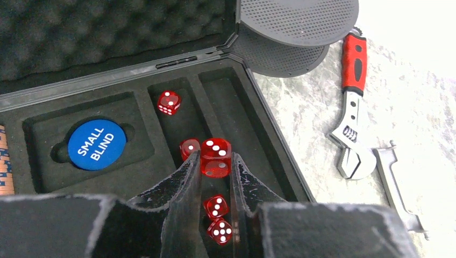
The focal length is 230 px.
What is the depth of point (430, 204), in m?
0.30
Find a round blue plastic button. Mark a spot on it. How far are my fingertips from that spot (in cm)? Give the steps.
Where the fingertips would meet: pixel (217, 157), depth ≈ 14.9 cm
Round blue plastic button: pixel (97, 144), depth ≈ 20.9 cm
Forward = object depth - fingertip depth = 20.9 - 14.9 = 6.0 cm
Right of the fingertips ≈ -11.2 cm
Down from the fingertips ≈ -0.5 cm
Straight-line distance = √(forward² + right² + down²) = √(6.0² + (-11.2)² + (-0.5)²) = 12.7 cm
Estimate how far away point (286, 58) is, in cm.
33.3
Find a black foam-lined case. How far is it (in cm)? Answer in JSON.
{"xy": [134, 75], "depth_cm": 22.2}
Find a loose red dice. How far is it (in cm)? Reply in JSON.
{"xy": [169, 102], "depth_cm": 22.4}
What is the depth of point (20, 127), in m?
0.19
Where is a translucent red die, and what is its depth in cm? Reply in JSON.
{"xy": [215, 153], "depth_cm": 14.2}
